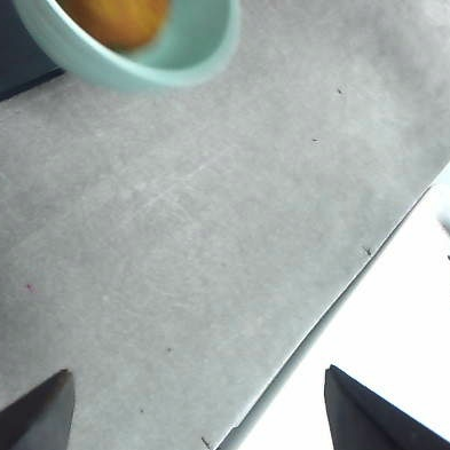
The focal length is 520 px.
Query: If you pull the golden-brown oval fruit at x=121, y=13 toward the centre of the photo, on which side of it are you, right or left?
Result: right
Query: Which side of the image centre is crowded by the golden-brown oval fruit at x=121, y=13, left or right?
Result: left
